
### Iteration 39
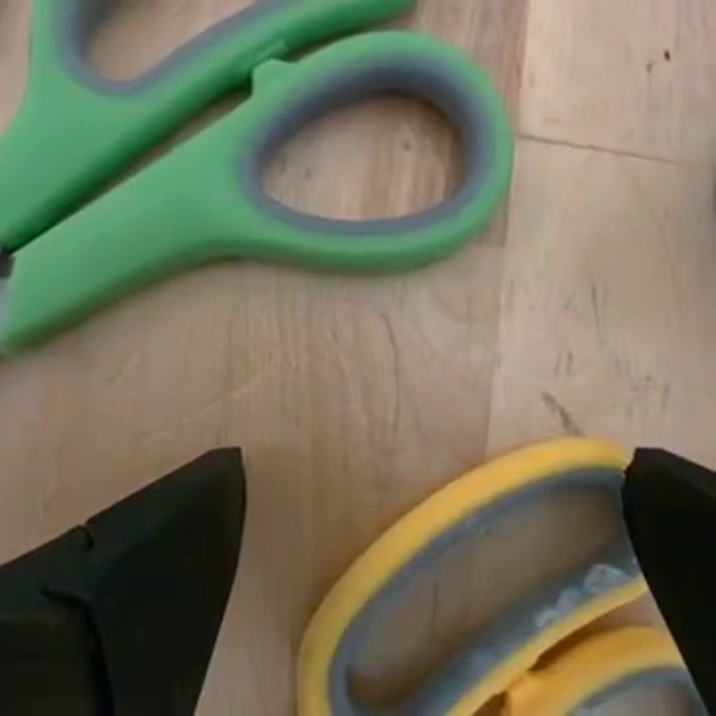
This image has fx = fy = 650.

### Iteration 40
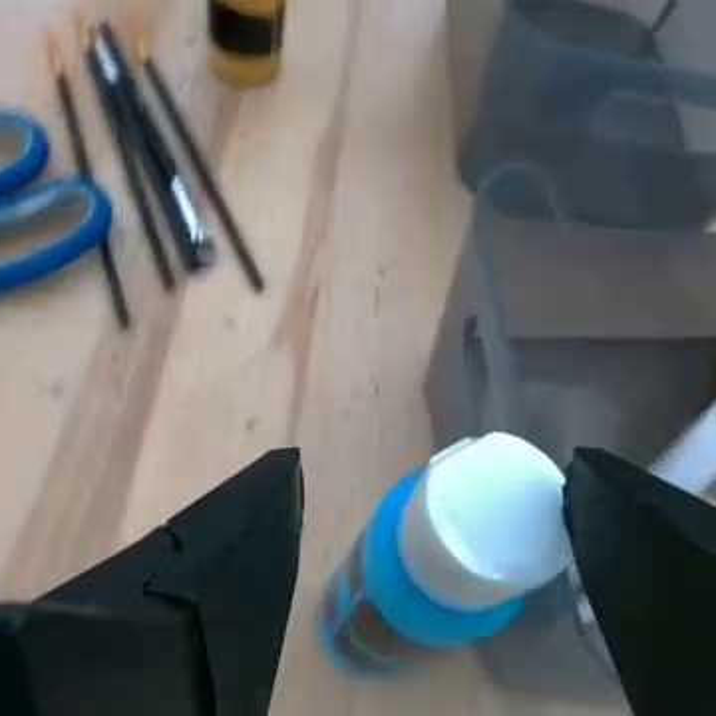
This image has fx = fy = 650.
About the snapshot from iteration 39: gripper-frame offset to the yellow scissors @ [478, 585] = Right: 0.9 centimetres, down: 2.2 centimetres, back: 0.1 centimetres
